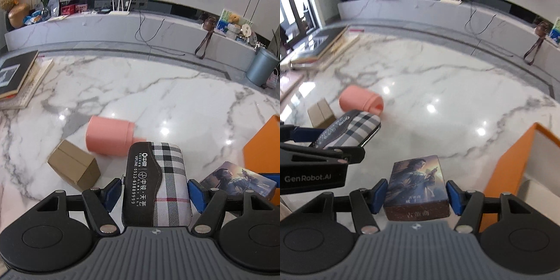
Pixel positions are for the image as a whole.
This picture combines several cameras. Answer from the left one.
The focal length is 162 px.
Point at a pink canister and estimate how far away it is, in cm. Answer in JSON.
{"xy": [112, 138], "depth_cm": 22.8}
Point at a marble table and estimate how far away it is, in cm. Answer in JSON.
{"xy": [176, 97], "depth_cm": 37.8}
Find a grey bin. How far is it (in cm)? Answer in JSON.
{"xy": [261, 67], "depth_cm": 124.2}
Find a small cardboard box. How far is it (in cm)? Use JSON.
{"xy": [74, 166], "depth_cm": 18.4}
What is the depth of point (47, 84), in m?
0.339
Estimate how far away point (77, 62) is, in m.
0.408
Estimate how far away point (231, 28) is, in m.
1.221
